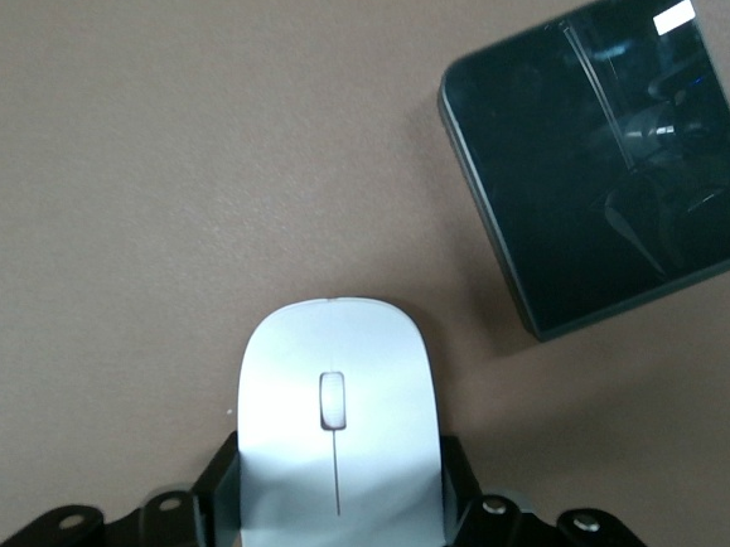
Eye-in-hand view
1. For this image, determine the depth of the white mouse located at <336, 445>.
about 138 mm
2. How far does the surface at <182, 179> lie from the point of view of this shot?
about 158 mm
3. Now find how far the surface at <124, 397> is from the white mouse located at <336, 445>.
about 77 mm
4. Which is nearer in depth, the surface at <298, 469> or the surface at <124, 397>?
the surface at <298, 469>
5. From this vantage point, how far off is the surface at <237, 257>?
about 158 mm
6. Give me the depth of the surface at <367, 177>.
about 153 mm
